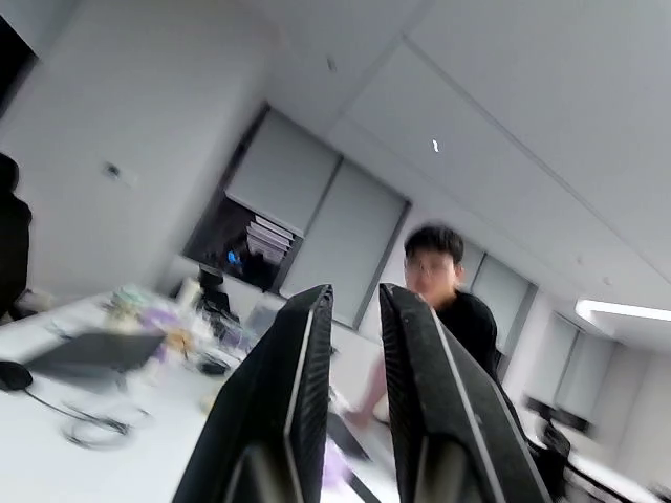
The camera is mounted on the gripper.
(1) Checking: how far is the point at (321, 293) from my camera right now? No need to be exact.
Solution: Somewhere near 9 centimetres.
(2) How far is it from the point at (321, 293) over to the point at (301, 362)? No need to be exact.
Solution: Somewhere around 3 centimetres.
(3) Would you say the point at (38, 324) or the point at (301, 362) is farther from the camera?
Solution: The point at (38, 324) is the more distant one.
